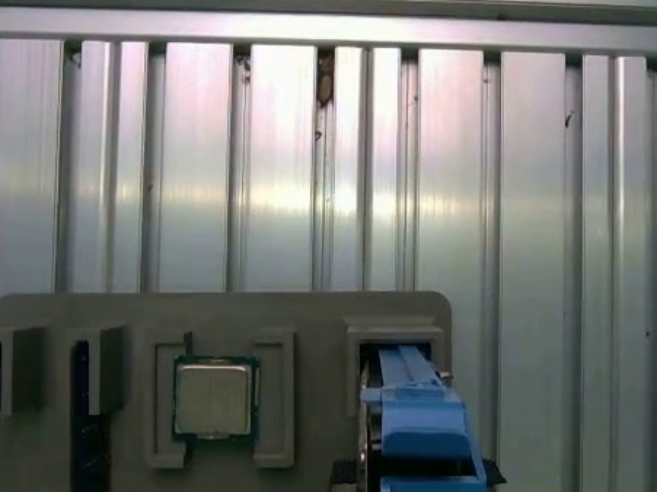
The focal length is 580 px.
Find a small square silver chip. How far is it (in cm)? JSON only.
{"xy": [211, 386], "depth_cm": 24.7}
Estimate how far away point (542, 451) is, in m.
0.272
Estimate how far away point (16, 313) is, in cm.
25.7
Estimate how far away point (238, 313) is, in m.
0.259
